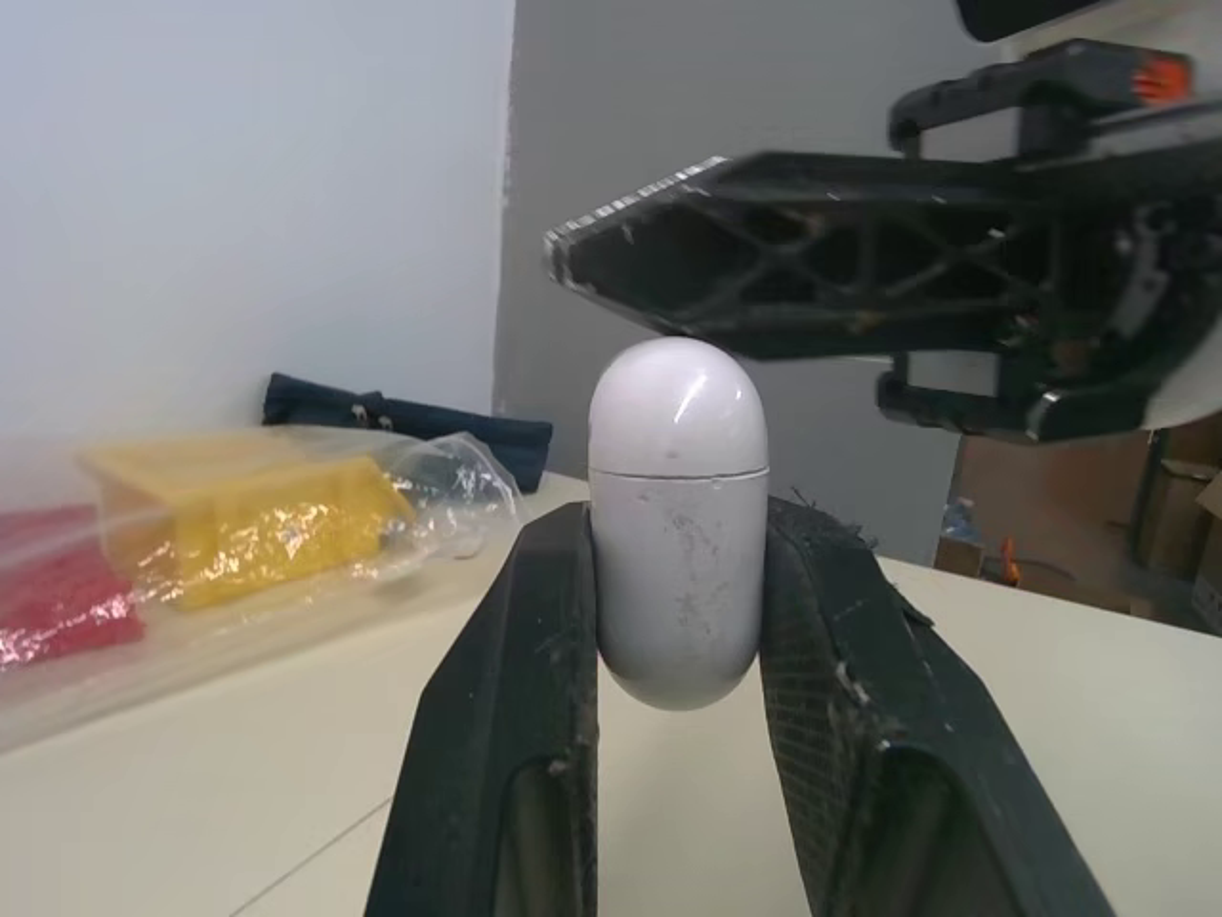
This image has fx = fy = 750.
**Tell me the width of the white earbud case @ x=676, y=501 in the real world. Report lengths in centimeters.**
2.0 cm

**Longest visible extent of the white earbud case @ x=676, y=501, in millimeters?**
43 mm

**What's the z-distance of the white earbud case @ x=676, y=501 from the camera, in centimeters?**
7.8 cm

